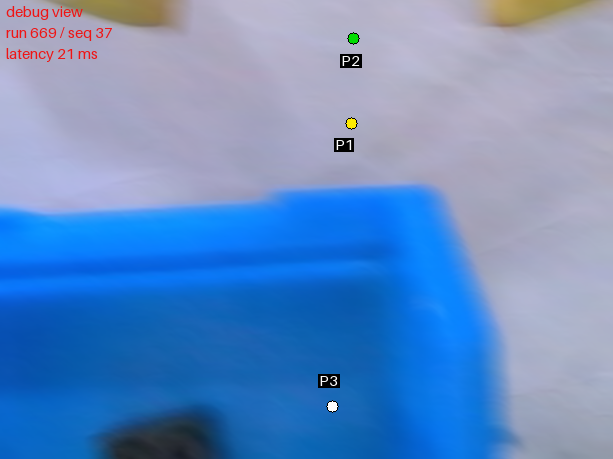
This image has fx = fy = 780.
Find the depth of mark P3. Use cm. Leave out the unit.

25.0

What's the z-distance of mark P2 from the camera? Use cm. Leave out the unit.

26.1

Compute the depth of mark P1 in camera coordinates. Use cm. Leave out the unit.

25.9

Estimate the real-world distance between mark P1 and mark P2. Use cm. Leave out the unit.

2.8

